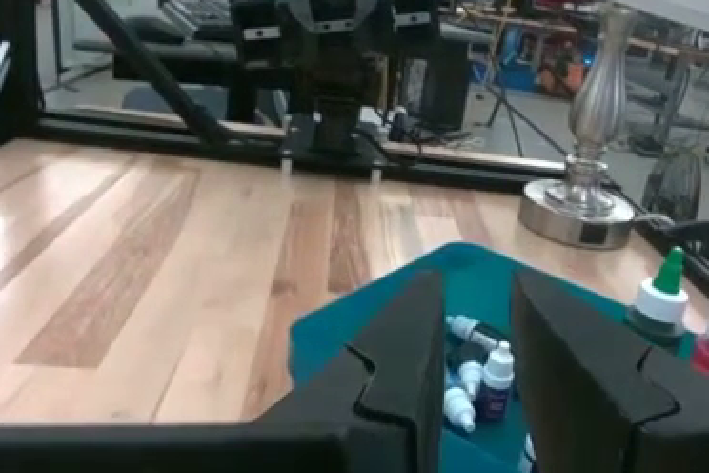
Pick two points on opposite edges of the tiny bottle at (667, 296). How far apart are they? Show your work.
Actual span ≈ 2.6 cm
Edge pixels: (641, 283), (685, 305)
Span in the image = √((685 - 641)² + (305 - 283)²) = 49 px
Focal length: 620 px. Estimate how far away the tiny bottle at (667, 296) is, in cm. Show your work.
Depth = focal length × actual span / span in the image = 620 × 2.6 / 49 = 32.9 cm
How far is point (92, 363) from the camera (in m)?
0.368
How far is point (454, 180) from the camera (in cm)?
78.8
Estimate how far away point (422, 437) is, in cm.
6.8
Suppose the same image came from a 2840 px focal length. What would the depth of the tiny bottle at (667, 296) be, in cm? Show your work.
Depth = focal length × actual span / span in the image = 2840 × 2.6 / 49 = 150.7 cm
